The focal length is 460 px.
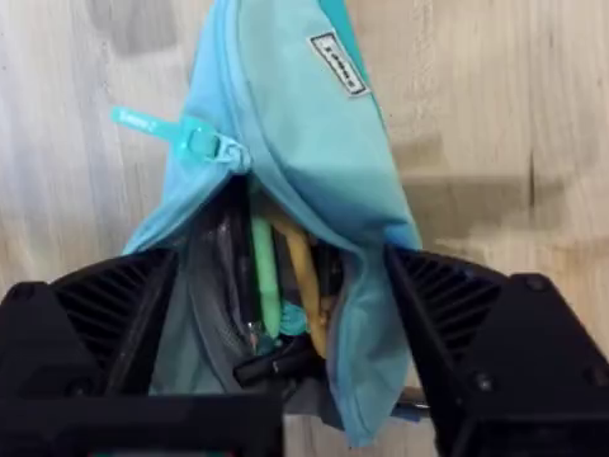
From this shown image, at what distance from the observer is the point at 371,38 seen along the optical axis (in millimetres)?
250

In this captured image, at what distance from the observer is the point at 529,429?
0.125m

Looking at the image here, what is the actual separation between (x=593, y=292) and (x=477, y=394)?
171 mm

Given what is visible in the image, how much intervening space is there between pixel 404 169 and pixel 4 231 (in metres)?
0.248

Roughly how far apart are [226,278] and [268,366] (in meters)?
0.049

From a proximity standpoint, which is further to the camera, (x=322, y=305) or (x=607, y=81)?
(x=607, y=81)

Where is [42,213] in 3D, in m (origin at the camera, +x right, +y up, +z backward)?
(-0.163, 0.009, -0.279)

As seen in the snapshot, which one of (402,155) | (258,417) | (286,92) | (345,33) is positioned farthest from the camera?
(402,155)

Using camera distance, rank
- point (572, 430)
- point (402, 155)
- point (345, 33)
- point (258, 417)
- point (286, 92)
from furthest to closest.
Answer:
point (402, 155) → point (345, 33) → point (286, 92) → point (572, 430) → point (258, 417)

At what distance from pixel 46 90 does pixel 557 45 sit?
0.933 ft

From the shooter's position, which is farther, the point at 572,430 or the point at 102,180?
the point at 102,180

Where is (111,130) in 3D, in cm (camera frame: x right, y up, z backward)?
(-11.5, 5.8, -26.8)

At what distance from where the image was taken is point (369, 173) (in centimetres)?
20.7

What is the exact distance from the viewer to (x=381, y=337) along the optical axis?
20.4 centimetres

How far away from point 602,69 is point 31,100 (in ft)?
1.038

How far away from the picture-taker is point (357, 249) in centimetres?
20.2

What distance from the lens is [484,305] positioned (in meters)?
0.165

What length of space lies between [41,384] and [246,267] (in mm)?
110

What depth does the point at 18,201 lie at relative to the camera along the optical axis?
0.916 ft

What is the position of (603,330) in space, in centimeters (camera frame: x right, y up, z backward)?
(16.1, -5.5, -26.2)

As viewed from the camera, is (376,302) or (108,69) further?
(108,69)

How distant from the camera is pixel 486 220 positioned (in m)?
0.258

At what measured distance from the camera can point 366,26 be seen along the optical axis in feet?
0.817
